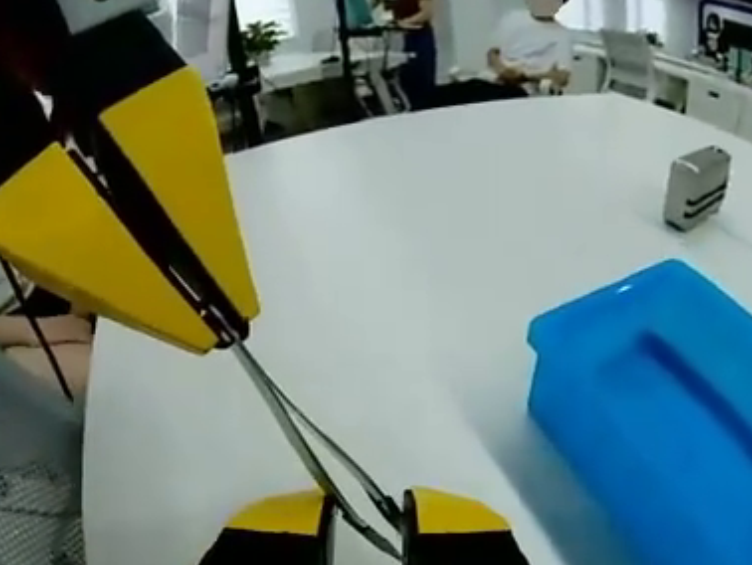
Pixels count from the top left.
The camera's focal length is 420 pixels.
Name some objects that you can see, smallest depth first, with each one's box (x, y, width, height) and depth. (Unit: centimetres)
small silver box: [664, 145, 66, 86], 28.2 cm
gray mesh chair: [601, 30, 56, 69], 205.5 cm
white cabinet: [567, 52, 36, 42], 246.4 cm
green potted plant: [241, 20, 45, 46], 258.3 cm

